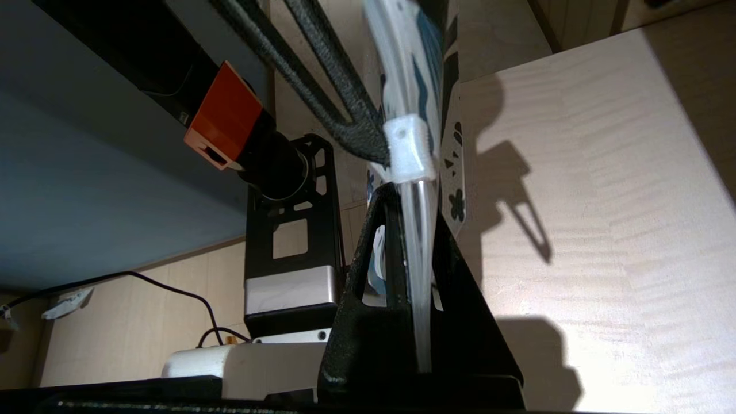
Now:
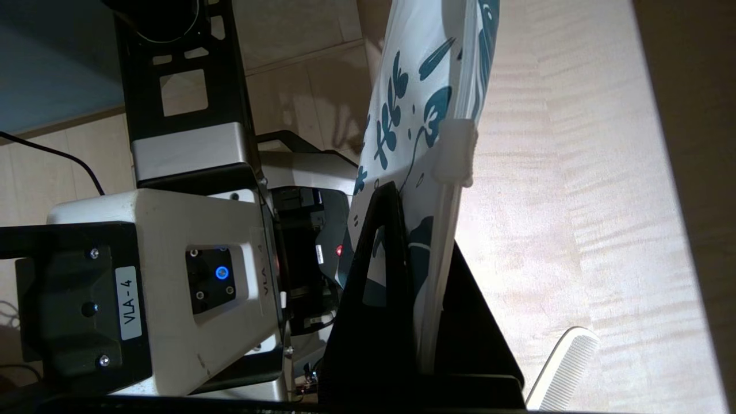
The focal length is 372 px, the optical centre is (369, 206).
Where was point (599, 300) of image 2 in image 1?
out of view
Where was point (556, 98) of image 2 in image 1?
[632, 263]
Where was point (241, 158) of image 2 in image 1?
[330, 299]
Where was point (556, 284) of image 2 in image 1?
out of view
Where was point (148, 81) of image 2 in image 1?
[264, 230]
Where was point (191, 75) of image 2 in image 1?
[298, 222]
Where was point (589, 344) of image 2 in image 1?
out of view
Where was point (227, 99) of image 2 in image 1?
[323, 245]
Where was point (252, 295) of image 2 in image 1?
out of view
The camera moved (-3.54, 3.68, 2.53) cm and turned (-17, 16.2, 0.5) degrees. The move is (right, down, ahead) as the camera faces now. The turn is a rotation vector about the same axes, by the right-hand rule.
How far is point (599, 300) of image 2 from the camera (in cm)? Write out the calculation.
Same point in image 1: out of view, so can't triangulate
Depth by eye ≈ 27.4 cm
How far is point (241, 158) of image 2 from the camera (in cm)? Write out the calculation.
Same point in image 1: (330, 299)
Lens distortion: small
Corrected for the turn = (330, 299) rotated by (17, -16.2, -0.5) degrees = (220, 189)
Parallax in y = 189 - 158 = 31 px
Pixels from centre = 189 - 206 = -17 px
Depth = (focal length * move down - pixels from centre * move ahead) / parallax = (372 * 3.68 - (-17) * 2.53) / 31 = (1368.96 - (-43.01)) / 31 = 1411.97 / 31 = 45.5 cm
